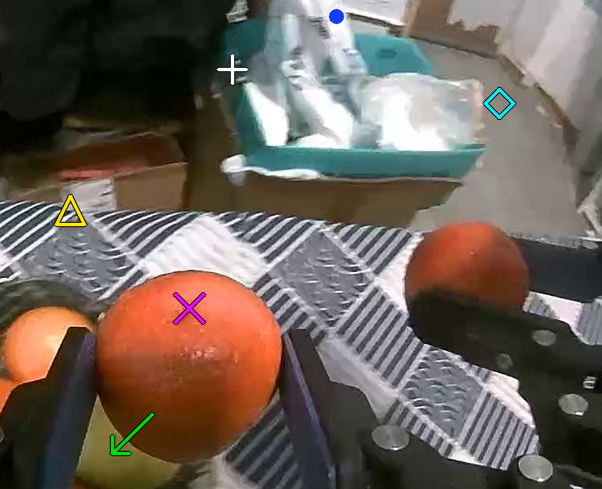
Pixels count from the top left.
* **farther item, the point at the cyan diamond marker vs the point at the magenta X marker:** The point at the cyan diamond marker
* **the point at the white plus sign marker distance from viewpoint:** 614 millimeters
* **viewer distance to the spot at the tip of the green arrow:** 245 millimeters
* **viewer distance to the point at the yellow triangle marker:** 380 millimeters
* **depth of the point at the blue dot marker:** 683 millimeters
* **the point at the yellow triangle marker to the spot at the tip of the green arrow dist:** 216 millimeters
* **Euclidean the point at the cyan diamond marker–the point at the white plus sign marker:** 1344 millimeters
